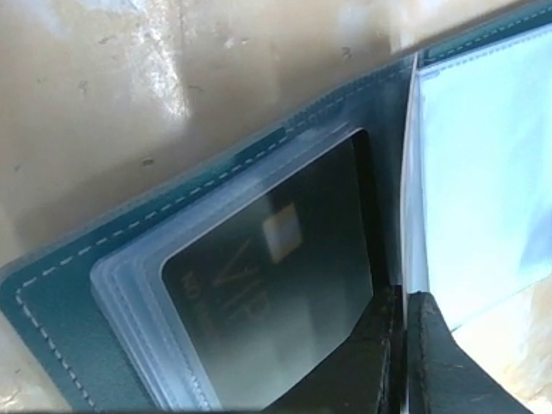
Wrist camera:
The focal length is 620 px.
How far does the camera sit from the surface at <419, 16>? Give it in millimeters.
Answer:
~140 mm.
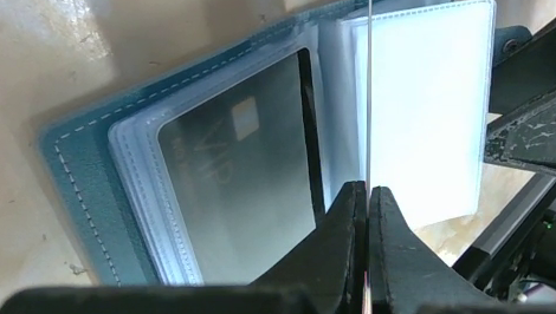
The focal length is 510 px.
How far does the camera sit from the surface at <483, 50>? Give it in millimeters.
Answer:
~178 mm.
